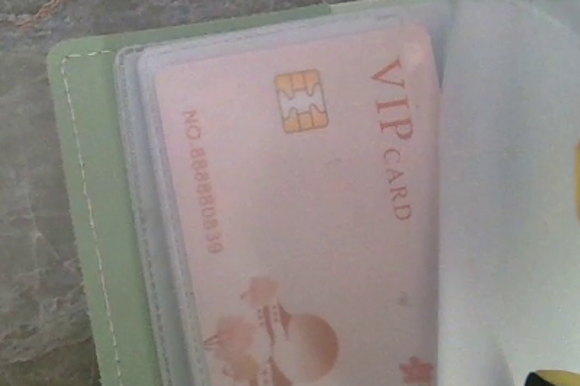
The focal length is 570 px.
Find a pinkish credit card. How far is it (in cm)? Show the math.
Pixel: (299, 145)
Edge pixels: (185, 288), (435, 256)
Size in the image = √((435 − 185)² + (288 − 256)²) = 252 px
Actual size ≈ 4.8 cm
Distance = focal length × actual size ÷ size in the image = 570 × 4.8 ÷ 252 = 10.9 cm
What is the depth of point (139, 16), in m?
0.12
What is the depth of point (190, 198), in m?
0.11
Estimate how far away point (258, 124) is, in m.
0.11
